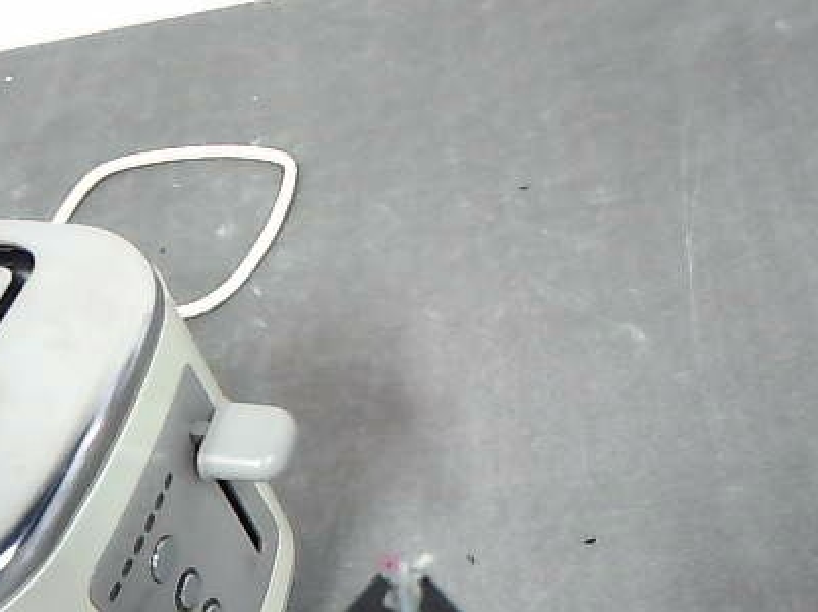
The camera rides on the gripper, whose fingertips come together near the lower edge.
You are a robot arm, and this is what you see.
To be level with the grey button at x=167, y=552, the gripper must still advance 132 millimetres.
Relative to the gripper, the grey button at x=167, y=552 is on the left.
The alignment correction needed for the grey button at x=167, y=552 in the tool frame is 76 millimetres to the left and 68 millimetres down.
